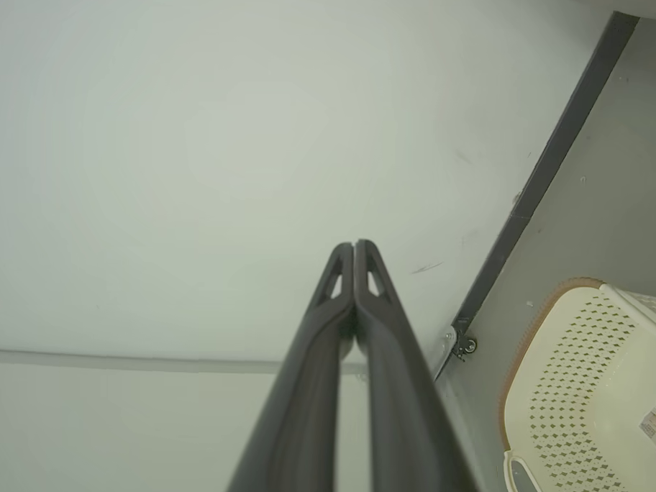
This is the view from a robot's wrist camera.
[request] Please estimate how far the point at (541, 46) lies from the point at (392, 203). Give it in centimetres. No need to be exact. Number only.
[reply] 32
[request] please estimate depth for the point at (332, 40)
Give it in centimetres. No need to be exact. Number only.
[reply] 46
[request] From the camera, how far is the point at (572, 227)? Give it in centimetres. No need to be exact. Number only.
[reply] 56
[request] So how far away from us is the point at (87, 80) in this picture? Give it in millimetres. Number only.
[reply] 475
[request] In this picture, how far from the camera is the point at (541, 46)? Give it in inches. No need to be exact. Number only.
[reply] 19
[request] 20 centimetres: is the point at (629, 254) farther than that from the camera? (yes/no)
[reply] yes
